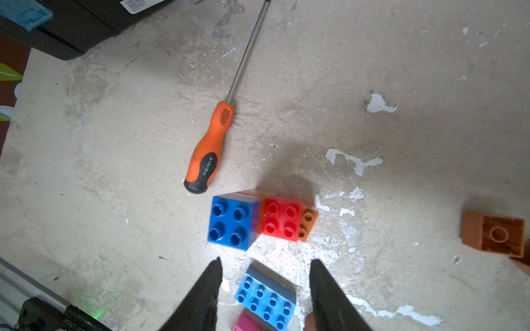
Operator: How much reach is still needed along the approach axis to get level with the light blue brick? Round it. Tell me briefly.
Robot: 6 cm.
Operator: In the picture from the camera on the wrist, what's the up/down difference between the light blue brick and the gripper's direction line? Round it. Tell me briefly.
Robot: 13 cm down in the tool frame.
